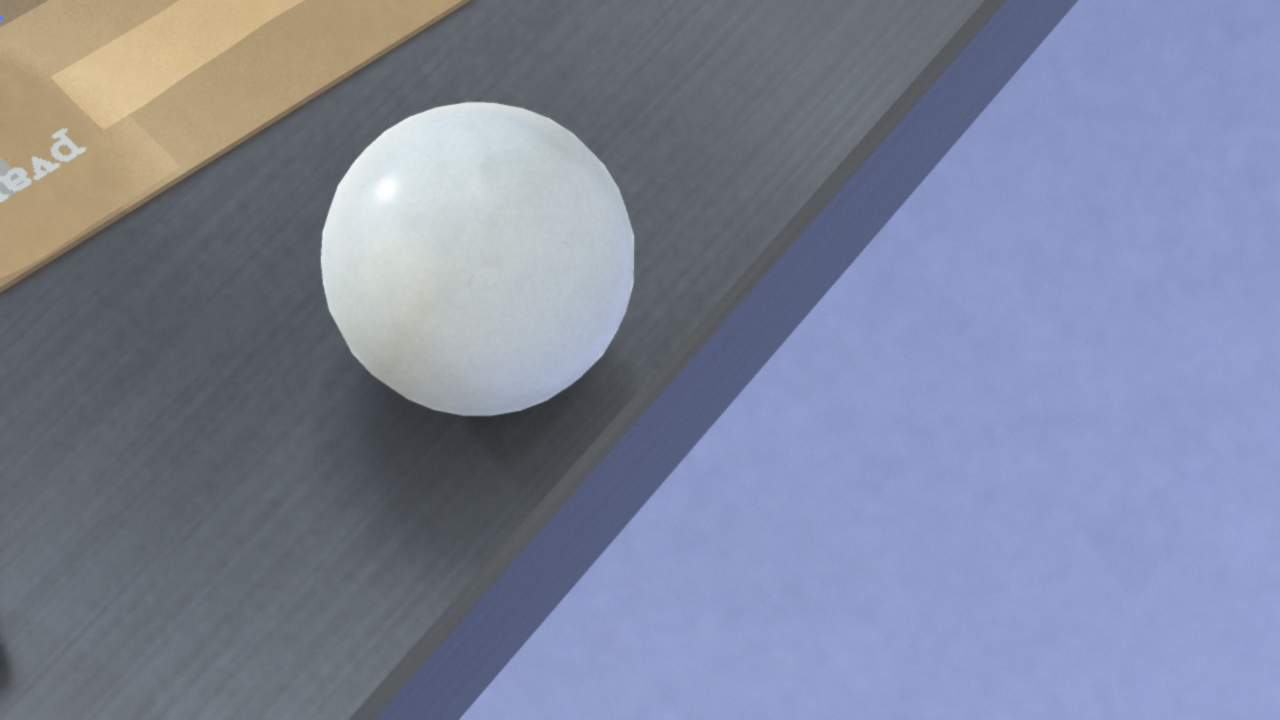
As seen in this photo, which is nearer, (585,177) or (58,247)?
(585,177)

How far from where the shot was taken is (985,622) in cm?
131.1

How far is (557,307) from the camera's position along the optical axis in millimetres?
427

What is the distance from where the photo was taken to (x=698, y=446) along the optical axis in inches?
53.47

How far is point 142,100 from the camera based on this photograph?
1.591 feet

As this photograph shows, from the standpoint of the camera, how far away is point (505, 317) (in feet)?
1.39

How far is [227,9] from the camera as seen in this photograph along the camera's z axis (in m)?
0.50

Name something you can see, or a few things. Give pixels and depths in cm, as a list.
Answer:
- ball [477,258]: 42.2 cm

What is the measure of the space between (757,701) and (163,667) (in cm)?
87.0

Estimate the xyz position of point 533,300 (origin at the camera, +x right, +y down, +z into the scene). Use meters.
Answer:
(-0.014, -0.008, 0.424)

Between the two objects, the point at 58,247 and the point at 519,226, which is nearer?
the point at 519,226

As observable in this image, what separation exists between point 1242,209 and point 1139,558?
19.5 cm

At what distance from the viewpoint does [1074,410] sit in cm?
137.4

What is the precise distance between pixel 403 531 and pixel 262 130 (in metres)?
0.07

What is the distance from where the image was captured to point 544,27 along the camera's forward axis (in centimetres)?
49.7

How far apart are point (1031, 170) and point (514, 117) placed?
1.03 m

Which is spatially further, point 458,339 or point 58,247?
point 58,247

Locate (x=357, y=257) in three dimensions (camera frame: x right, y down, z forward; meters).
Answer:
(-0.037, -0.014, 0.428)
